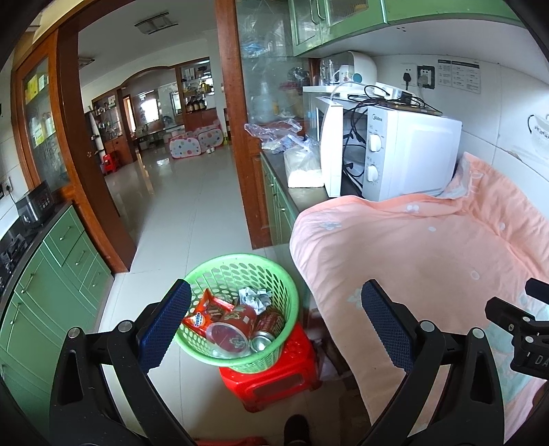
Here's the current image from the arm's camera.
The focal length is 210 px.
**Question:** Depth check: is the can seen at (266, 331) in front of the surface at (161, 164) from the camera's point of view?
1: No
2: Yes
**Answer:** 2

**Question:** How far do you reckon the can seen at (266, 331) is from the surface at (262, 169)?
1: 64.2cm
2: 26.1cm
3: 41.0cm
4: 100.7cm
**Answer:** 4

**Question:** For this image, is the camera closer to the tiled floor seen at (178, 213) or not, when compared with the red cup seen at (231, 328)?
1: No
2: Yes
**Answer:** 1

**Question:** Range to the red plastic stool seen at (274, 381)?
1: 21.7cm
2: 13.7cm
3: 34.2cm
4: 53.9cm
**Answer:** 4

**Question:** hey which is further back, the white microwave seen at (394, 154) or the surface at (287, 221)
1: the surface at (287, 221)
2: the white microwave seen at (394, 154)
**Answer:** 1

